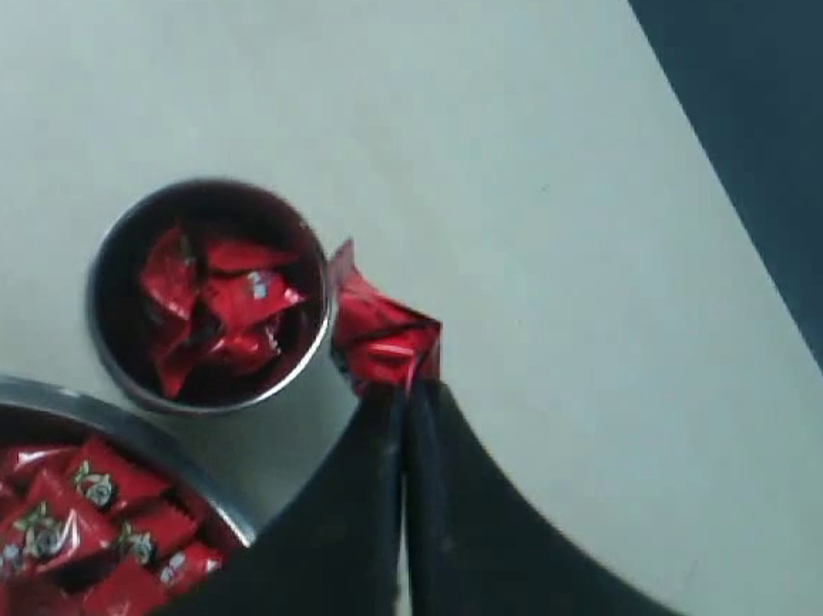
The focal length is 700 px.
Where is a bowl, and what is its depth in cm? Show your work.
Pixel: (237, 204)
Endpoints: (191, 181), (224, 413)
Span in pixels = √((224 − 191)² + (413 − 181)²) = 234 px
Real span ≈ 6.5 cm
Depth = focal length × real span / span in pixels = 700 × 6.5 / 234 = 19.4 cm
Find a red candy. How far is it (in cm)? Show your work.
Pixel: (101, 474)
Endpoints: (73, 458), (144, 502)
Span in pixels = √((144 − 73)² + (502 − 458)²) = 84 px
Real span ≈ 2.6 cm
Depth = focal length × real span / span in pixels = 700 × 2.6 / 84 = 21.7 cm
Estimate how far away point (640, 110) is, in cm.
36.1
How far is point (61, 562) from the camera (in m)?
0.212
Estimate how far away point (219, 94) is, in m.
0.283
